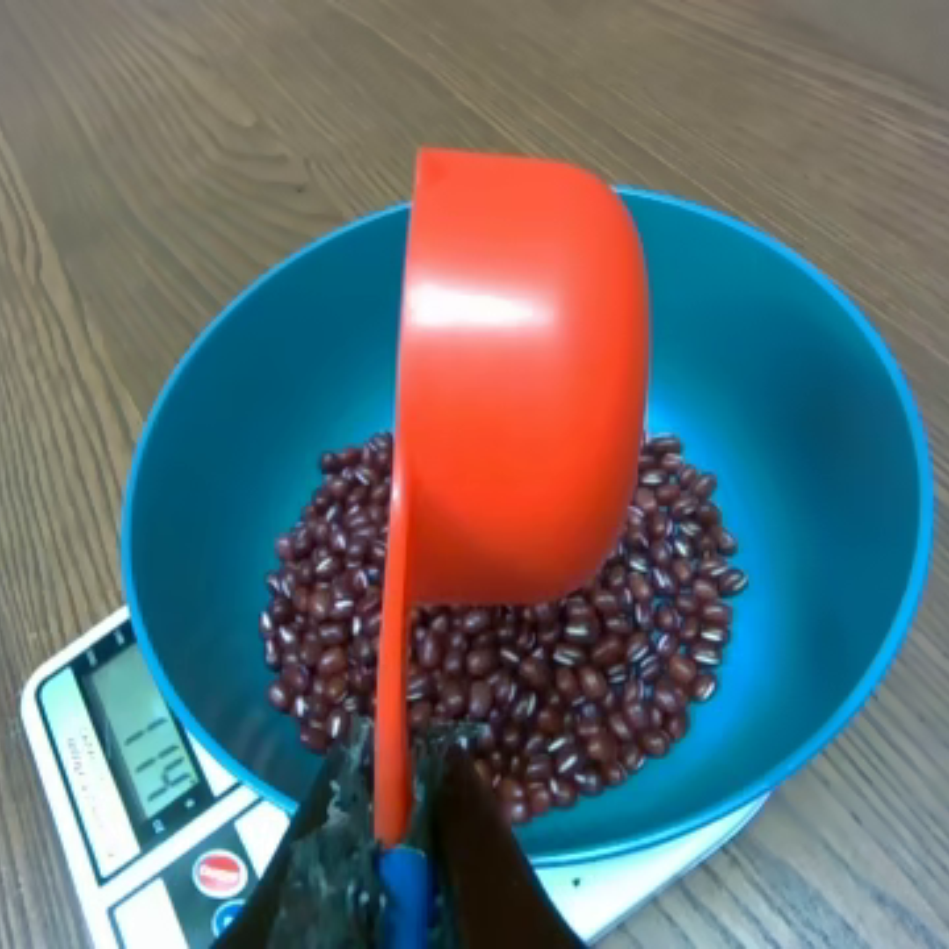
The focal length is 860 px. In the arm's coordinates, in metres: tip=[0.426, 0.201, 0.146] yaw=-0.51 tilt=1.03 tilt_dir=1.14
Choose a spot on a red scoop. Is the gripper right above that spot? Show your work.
Red scoop: at (523, 370)
Spot straight below the gripper: (491, 934)
Error right in the picture ≈ 0.015 m
Error up in the picture ≈ 0.039 m
Picture right, in the arm's axes = (cos(yaw), sin(yaw)) = (cos(-0.51), sin(-0.51)) = (0.873, -0.488)
Picture up, in the arm's axes = (-sin(yaw), cos(yaw)) = (0.488, 0.873)
Move = error right * picture right + error up * picture up = 0.015 * (0.873, -0.488) + 0.039 * (0.488, 0.873) = (0.032, 0.027) m
Target = tip + move = (0.426, 0.201) + (0.032, 0.027) = (0.458, 0.228) m
Distance to move = sqrt(0.032^2 + 0.027^2) = 0.042 m
Lined up (within 0.02 m)? 0.042 >= 0.02, so no
